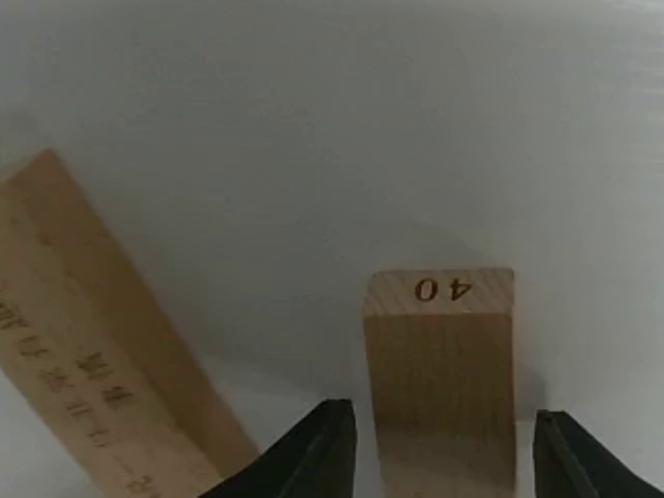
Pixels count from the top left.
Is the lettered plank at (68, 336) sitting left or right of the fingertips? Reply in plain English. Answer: Left, judging by the image.
